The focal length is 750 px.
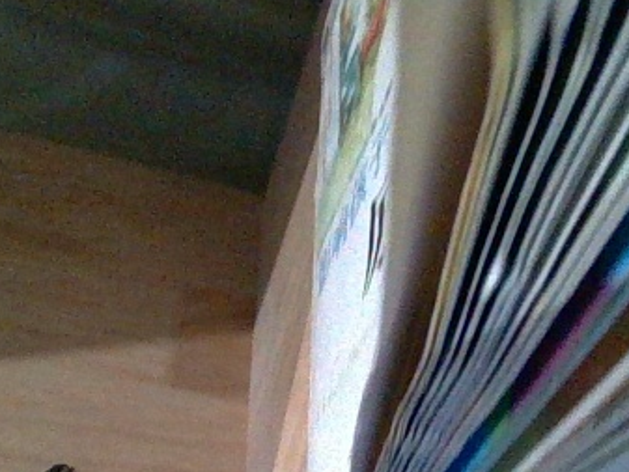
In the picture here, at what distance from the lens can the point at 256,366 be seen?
1.075 ft

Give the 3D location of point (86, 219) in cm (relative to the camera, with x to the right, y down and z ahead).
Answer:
(-12.2, -0.8, 40.3)

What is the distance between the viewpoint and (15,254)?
14.15 inches

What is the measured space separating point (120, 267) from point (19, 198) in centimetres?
7.3

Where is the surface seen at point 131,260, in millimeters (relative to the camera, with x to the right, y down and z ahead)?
(-94, 13, 385)

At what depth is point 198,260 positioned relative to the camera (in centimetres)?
40.1

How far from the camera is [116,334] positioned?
33.3cm

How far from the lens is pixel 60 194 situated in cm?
41.4

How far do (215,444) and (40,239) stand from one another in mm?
150

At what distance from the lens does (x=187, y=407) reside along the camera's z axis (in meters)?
0.308

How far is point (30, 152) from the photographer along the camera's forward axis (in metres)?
0.442

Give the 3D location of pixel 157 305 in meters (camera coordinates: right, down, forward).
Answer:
(-0.076, 0.034, 0.360)

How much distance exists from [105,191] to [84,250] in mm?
62

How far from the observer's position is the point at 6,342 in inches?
12.16

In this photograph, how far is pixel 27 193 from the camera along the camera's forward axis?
0.407 meters
